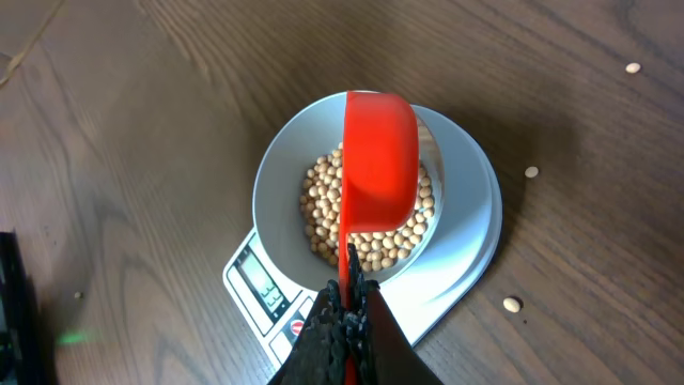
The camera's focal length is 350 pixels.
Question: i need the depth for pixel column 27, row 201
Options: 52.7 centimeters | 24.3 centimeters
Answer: 52.7 centimeters

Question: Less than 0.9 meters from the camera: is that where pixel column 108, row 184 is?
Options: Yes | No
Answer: Yes

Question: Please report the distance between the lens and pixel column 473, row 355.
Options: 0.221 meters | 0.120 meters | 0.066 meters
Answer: 0.221 meters

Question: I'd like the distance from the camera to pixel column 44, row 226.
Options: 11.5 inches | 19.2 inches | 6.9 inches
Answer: 19.2 inches

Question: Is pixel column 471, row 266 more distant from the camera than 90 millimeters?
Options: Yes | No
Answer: Yes

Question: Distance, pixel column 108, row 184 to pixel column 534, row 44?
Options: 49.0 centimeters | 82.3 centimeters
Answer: 49.0 centimeters

